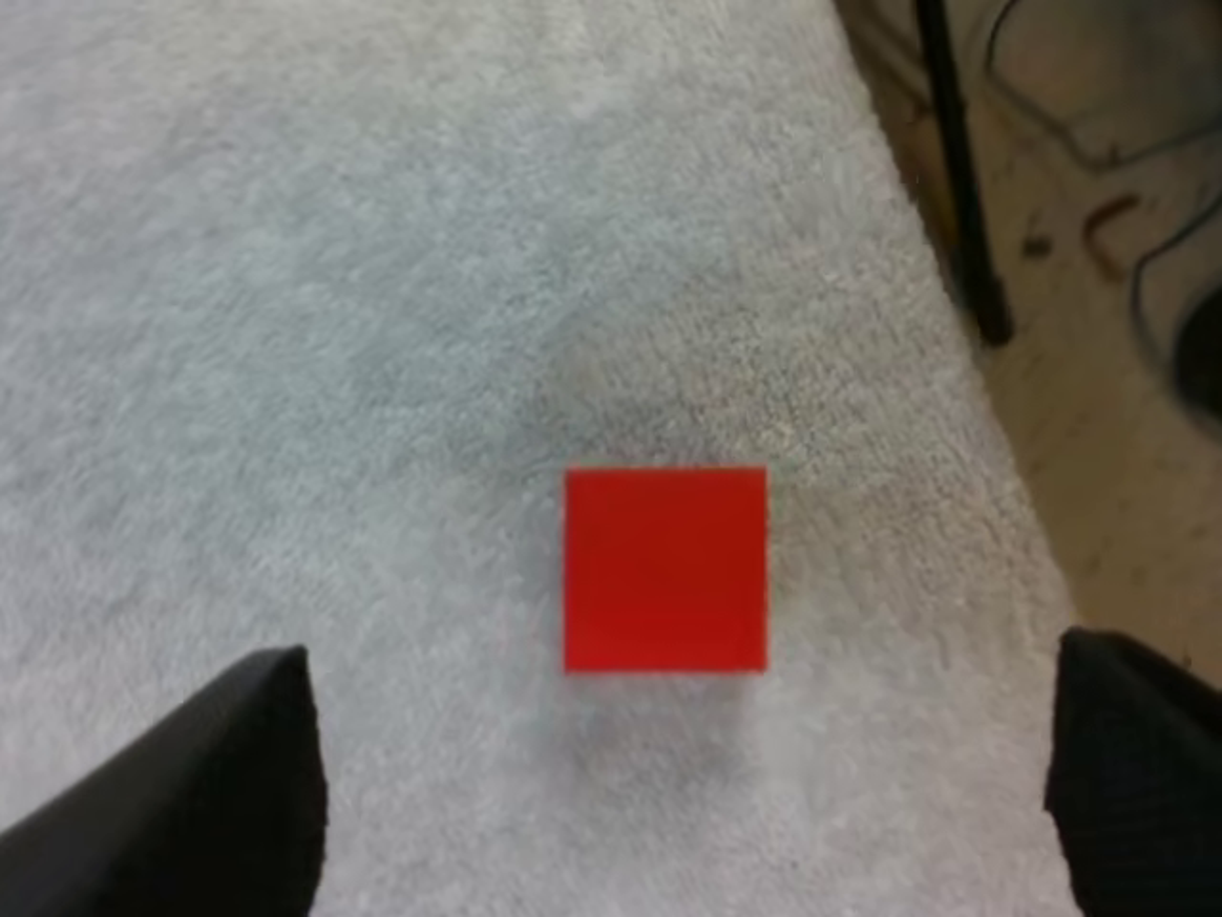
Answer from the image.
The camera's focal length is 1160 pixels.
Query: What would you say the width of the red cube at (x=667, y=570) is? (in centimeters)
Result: around 3.9 cm
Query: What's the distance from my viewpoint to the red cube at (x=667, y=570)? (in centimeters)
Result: around 22.3 cm
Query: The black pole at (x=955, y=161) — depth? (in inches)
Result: around 36.5 in
